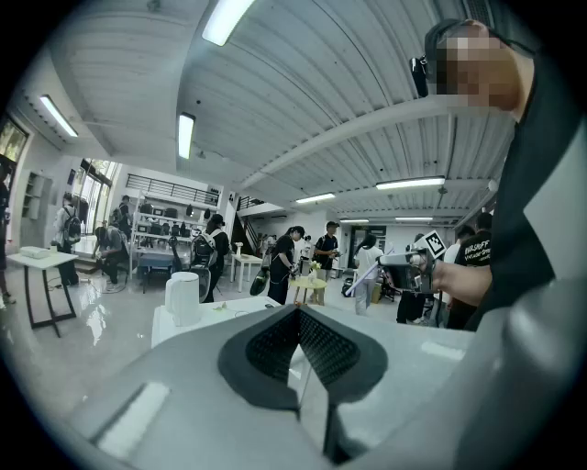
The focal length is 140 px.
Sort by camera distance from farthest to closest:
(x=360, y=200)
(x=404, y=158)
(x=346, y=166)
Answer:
(x=360, y=200), (x=346, y=166), (x=404, y=158)

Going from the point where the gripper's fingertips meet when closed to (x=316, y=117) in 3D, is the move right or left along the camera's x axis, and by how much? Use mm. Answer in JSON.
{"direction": "right", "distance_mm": 276}

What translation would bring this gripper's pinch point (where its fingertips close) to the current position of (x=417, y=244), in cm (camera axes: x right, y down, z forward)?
(34.0, -3.0, 20.9)

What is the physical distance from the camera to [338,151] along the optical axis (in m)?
2.103

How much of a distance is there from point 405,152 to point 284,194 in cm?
343.0

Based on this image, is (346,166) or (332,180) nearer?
(346,166)

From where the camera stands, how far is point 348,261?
16.127ft

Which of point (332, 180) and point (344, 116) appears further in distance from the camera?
point (332, 180)

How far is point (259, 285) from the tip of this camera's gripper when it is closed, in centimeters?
198.6

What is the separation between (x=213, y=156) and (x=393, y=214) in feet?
17.725

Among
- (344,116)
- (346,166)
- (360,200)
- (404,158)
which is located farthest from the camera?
(360,200)

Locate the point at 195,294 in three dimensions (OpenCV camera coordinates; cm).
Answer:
(-47.4, 27.8, 55.6)

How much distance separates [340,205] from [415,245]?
447.5 cm

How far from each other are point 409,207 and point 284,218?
14.217ft

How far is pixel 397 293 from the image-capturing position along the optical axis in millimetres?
3523

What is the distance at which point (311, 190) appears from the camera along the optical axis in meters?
3.890

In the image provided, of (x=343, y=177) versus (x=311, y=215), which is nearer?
(x=343, y=177)

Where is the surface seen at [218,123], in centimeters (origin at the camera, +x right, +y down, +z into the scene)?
(-114.4, -169.9, 159.6)

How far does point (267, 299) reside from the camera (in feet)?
3.371

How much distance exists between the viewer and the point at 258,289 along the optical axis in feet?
6.245

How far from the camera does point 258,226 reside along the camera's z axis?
5857 mm

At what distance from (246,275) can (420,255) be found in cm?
432.4

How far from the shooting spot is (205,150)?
225.6 centimetres

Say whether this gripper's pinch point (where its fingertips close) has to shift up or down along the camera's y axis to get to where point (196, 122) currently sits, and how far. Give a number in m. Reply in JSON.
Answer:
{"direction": "up", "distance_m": 1.801}

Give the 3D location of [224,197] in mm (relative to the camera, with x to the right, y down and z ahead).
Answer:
(-2020, -1102, 3659)

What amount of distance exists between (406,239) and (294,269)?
14.664ft

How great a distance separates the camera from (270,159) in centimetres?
259.5
